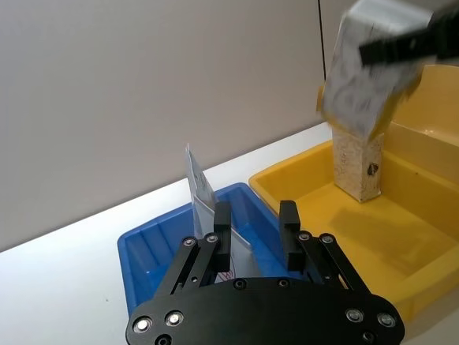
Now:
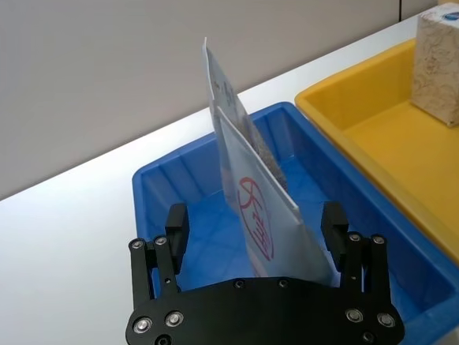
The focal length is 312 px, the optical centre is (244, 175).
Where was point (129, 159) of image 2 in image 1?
[106, 226]
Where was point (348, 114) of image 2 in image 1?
[289, 192]
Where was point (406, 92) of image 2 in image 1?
[331, 176]
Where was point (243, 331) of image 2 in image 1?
on the gripper
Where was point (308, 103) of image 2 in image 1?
[258, 183]
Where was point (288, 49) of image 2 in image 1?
[243, 138]
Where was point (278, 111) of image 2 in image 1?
[236, 190]
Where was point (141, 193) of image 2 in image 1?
[126, 255]
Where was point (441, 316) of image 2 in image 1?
hidden
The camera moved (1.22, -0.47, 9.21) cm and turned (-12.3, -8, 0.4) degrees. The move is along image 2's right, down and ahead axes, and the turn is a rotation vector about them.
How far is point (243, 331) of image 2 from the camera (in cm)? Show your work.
In image 1: it moves with the camera, so can't triangulate
Depth by eye ≈ 10.1 cm
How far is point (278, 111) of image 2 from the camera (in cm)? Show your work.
In image 1: (236, 190)
Lens distortion: small
Corrected for the turn = (236, 190) rotated by (12.3, 8, -0.4) degrees = (280, 122)
Shift in y = 122 - 111 = 11 px
Pixels from centre = 122 - 175 = -53 px
Depth = (focal length * move down - pixels from centre * move ahead) / shift = (312 * (-0.47) - (-53) * 9.21) / 11 = (-146.64 - (-488.13)) / 11 = 341.49 / 11 = 31.0 cm
